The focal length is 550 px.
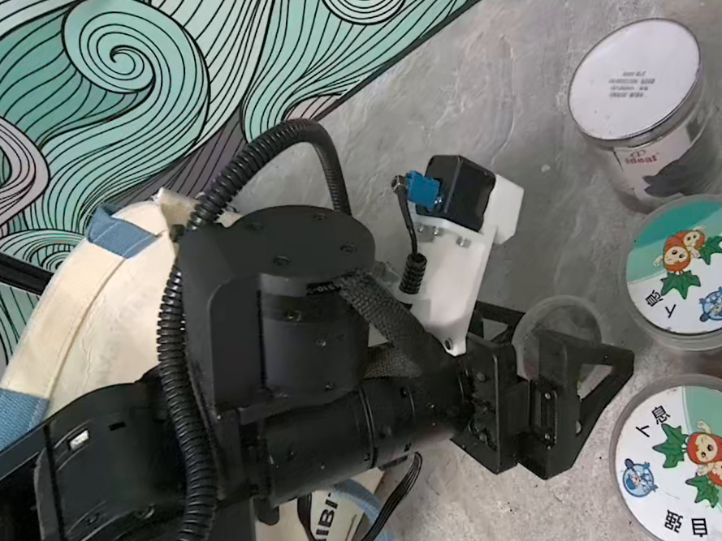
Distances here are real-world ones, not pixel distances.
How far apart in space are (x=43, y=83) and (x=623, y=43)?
0.695 metres

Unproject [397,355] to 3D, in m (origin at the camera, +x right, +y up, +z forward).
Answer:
(0.021, -0.040, 0.274)

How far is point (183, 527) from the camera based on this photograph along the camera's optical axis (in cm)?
20.4

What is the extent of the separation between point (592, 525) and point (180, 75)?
0.682 metres

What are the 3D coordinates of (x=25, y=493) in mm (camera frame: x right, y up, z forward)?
(-125, -80, 225)

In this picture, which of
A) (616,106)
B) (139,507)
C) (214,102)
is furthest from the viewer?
(214,102)

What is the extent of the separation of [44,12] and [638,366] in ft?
2.348

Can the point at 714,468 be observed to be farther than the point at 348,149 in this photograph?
No

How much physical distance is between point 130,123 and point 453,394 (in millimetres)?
682

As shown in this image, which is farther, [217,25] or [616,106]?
[217,25]

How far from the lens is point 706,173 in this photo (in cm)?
36.5

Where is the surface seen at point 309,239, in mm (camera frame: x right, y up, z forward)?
(-18, 11, 226)

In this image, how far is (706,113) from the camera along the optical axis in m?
0.337

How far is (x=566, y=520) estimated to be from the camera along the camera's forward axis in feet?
1.151

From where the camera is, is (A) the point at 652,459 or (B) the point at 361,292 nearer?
(B) the point at 361,292

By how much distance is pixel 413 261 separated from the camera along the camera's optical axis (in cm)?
29.6

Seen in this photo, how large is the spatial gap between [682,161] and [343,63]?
49.4 cm

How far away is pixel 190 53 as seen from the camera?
734 mm

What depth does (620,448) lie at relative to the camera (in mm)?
271

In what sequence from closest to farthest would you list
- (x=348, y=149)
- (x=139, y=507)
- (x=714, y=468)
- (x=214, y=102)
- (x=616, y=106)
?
(x=139, y=507)
(x=714, y=468)
(x=616, y=106)
(x=348, y=149)
(x=214, y=102)

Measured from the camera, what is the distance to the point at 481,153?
537 mm

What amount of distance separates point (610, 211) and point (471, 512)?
0.248 metres

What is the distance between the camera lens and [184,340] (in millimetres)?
218
